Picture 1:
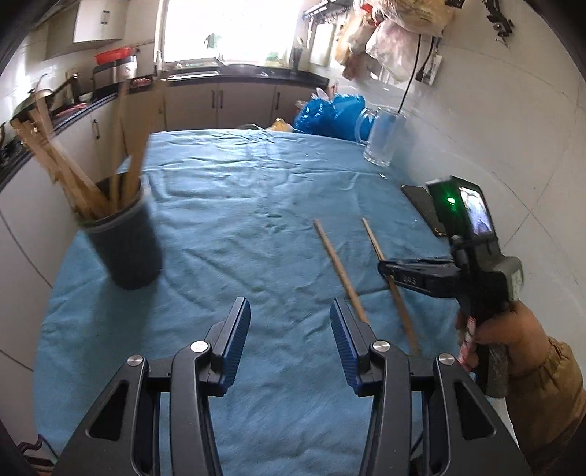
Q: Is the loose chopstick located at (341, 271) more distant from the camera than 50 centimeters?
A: No
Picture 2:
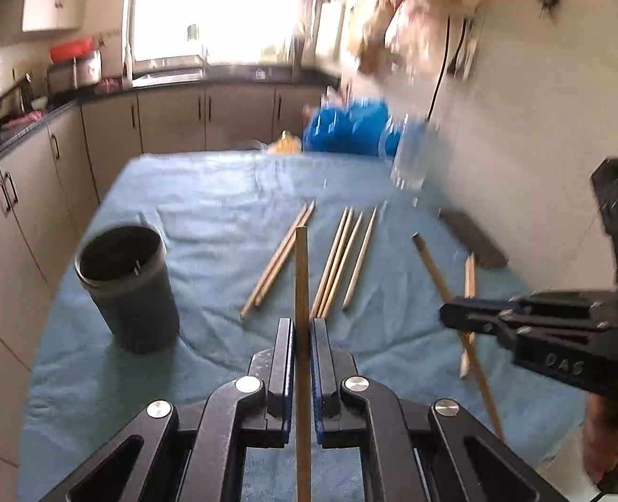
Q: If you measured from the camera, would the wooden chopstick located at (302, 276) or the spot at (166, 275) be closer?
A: wooden chopstick located at (302, 276)
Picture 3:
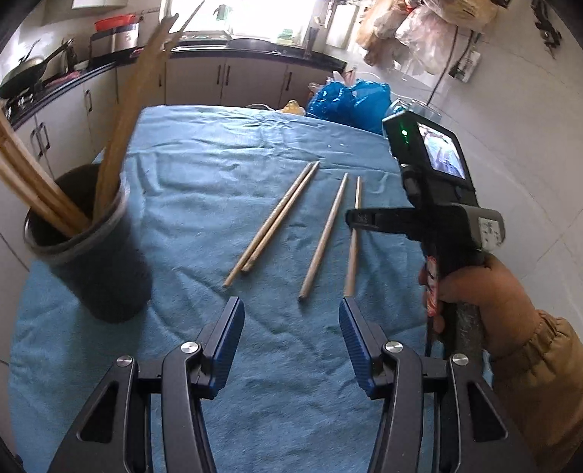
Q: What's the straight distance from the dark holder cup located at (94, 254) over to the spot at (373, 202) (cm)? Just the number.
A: 33.5
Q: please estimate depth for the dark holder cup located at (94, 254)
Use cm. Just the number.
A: 9.2
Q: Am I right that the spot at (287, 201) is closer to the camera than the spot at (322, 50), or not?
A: Yes
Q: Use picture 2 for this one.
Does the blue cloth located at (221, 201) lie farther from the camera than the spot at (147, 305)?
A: Yes
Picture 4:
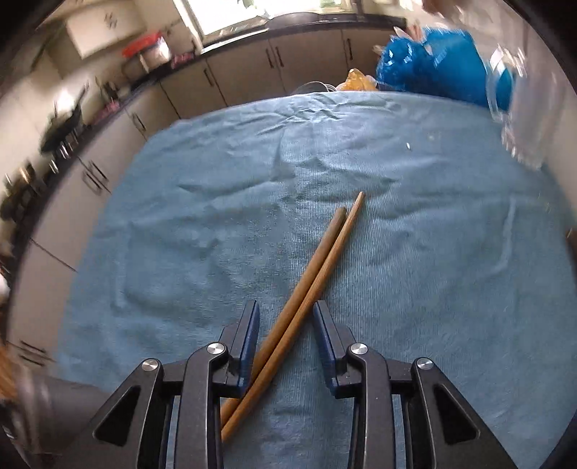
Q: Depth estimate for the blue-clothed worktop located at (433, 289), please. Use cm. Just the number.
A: 11.8
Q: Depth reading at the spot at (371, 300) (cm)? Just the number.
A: 12.6
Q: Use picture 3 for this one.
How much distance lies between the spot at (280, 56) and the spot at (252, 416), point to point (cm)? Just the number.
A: 147.3
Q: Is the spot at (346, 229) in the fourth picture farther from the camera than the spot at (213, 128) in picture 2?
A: No
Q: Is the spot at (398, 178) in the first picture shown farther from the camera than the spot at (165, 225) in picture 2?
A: Yes
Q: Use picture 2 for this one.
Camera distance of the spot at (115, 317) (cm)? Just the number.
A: 19.0
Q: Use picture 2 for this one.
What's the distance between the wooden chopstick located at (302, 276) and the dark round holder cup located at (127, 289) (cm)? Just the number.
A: 13.6
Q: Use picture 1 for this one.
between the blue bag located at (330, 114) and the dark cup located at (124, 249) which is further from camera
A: blue bag
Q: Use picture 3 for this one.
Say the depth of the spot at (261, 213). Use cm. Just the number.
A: 25.8
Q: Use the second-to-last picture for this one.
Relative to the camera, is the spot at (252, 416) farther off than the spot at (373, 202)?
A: No
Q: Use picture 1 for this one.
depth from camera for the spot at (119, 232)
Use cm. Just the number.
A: 14.8
